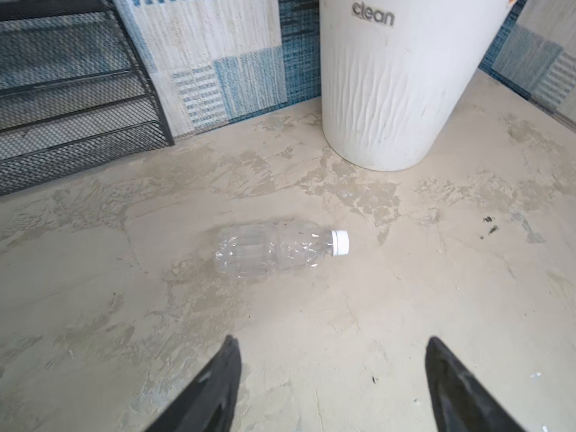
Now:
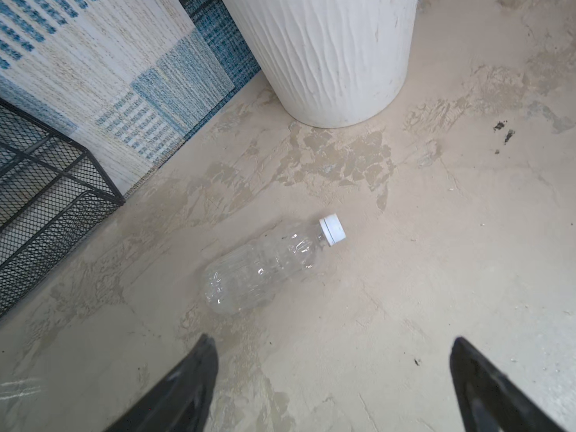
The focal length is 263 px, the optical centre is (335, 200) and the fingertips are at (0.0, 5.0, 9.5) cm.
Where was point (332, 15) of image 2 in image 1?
[400, 84]
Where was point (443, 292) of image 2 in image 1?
[412, 329]
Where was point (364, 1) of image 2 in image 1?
[425, 86]
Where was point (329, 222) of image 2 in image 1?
[339, 236]
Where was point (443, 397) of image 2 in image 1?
[388, 418]
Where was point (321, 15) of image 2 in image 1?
[392, 81]
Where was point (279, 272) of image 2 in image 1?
[286, 260]
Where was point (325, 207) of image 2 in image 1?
[333, 223]
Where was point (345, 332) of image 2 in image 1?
[320, 332]
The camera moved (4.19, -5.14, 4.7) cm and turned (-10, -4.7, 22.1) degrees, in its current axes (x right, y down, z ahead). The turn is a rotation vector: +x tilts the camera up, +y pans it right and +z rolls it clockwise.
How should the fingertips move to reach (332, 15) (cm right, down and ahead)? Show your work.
Same point in image 1: (400, 84)
Lens distortion: small, but non-square pixels can throw off triangulation
Depth by eye ≈ 24.8 cm
Right of the camera ≈ -0.3 cm
Down from the camera ≈ -16.4 cm
From the fingertips = (right, down, depth) - fingertips = (-0.3, -16.4, 24.8) - (0.0, 5.0, 9.5) = (-0.3, -21.4, 15.3) cm
If I closed now, would that point be between the fingertips? no
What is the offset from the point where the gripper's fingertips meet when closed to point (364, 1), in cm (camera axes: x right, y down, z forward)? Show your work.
Same point in image 1: (425, 86)
Lens distortion: small, but non-square pixels can throw off triangulation
Depth by eye ≈ 24.1 cm
Right of the camera ≈ 2.7 cm
Down from the camera ≈ -17.1 cm
From the fingertips = (right, down, depth) - fingertips = (2.7, -17.1, 24.1) - (0.0, 5.0, 9.5) = (2.7, -22.1, 14.6) cm
If I closed now, would that point be between the fingertips? no
